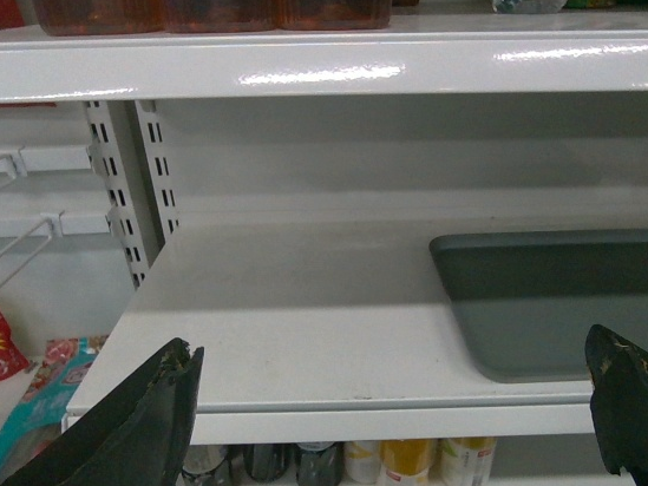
Camera distance of point (231, 313)? Answer in centimeters. Just the number.
Answer:
52.9
quick q: point (610, 368) farther from cam than point (138, 257)?
Answer:
Nope
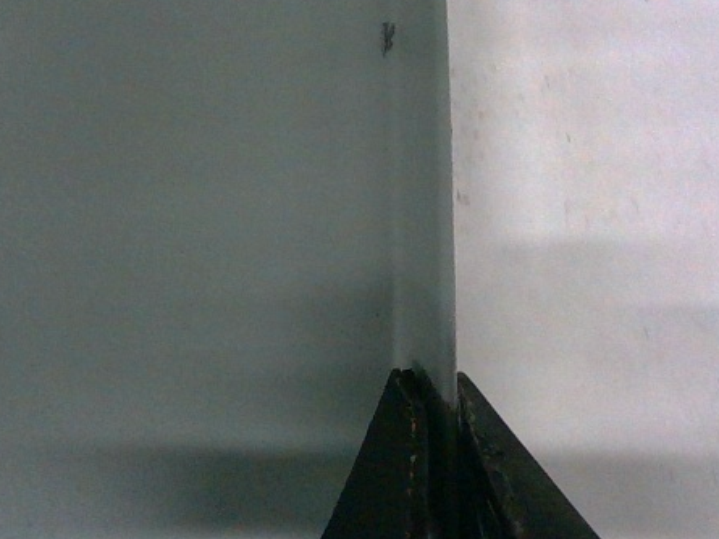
Camera distance of point (28, 493)? Answer in centimeters. Just the number.
Answer:
11.0
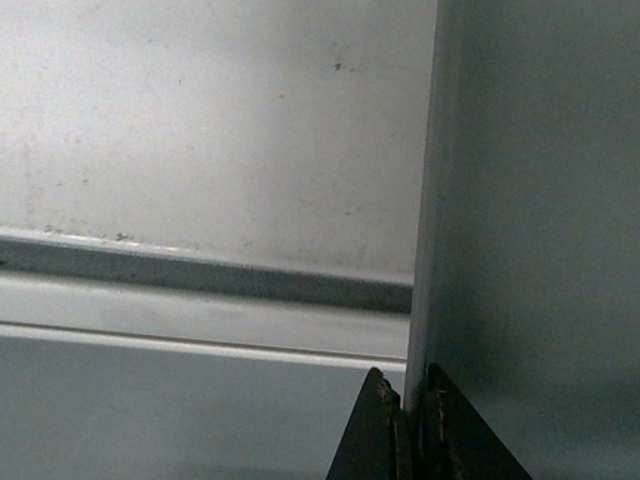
Camera distance of point (628, 417)? Answer in centimeters. Just the number.
Answer:
10.5
